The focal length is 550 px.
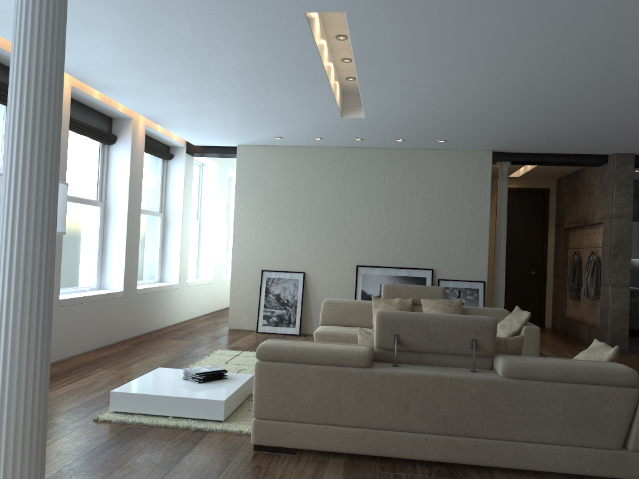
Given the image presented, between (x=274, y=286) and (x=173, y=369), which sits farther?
(x=274, y=286)

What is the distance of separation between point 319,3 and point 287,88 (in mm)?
2018

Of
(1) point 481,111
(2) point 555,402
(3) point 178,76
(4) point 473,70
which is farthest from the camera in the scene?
(1) point 481,111

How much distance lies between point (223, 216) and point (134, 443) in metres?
8.26

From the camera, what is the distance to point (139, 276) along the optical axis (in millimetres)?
8600

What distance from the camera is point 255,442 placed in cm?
359

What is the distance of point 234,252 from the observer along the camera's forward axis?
29.4 feet

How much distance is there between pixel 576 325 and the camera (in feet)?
31.6

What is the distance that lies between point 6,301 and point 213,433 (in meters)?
2.48

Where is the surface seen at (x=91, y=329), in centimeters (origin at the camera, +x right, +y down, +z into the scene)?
(-274, 108, 664)

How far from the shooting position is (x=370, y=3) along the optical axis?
12.2 feet

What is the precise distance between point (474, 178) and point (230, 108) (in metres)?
3.96

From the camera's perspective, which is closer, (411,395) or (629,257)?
(411,395)

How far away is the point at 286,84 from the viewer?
5.60 metres

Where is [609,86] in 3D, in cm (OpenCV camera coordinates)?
(273, -144, 519)

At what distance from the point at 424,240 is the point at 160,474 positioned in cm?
611

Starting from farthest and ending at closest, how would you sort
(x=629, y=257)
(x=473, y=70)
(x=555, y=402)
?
(x=629, y=257)
(x=473, y=70)
(x=555, y=402)

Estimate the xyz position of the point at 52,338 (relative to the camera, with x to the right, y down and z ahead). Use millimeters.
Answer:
(-2834, 1055, 5864)

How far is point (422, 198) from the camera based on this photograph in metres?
8.59

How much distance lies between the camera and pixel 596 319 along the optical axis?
29.6 feet

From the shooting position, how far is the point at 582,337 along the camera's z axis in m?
9.30

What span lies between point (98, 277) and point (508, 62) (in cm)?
565

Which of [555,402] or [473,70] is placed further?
[473,70]
